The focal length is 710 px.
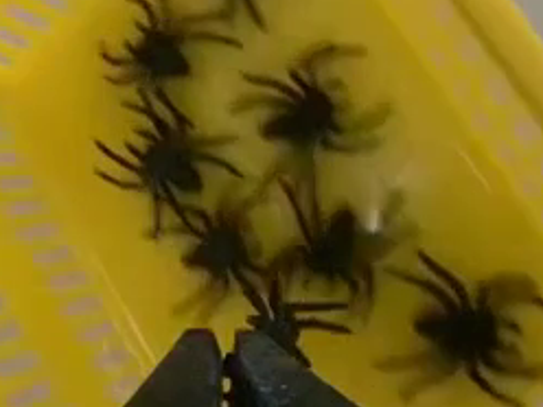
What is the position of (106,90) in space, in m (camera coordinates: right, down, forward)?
(-0.040, -0.027, 0.168)

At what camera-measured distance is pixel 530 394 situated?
13.9 centimetres

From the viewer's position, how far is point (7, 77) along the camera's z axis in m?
0.172

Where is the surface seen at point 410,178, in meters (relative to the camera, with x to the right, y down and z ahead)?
(0.027, -0.005, 0.148)

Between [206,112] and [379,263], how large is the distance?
0.050m

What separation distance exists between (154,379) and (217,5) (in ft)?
0.327

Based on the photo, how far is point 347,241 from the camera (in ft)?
0.498

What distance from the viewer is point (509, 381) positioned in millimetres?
141

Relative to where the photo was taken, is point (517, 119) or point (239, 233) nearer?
point (517, 119)

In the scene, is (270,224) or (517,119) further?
(270,224)

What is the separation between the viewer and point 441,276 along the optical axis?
5.73 inches

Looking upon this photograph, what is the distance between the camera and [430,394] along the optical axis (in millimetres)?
146

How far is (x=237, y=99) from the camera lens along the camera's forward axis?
15.9 cm

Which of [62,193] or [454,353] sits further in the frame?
[62,193]

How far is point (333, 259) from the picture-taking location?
0.153m

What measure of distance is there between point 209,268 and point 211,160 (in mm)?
24

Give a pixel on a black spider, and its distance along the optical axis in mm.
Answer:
(287, 318), 155 mm

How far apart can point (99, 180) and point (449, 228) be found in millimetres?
80
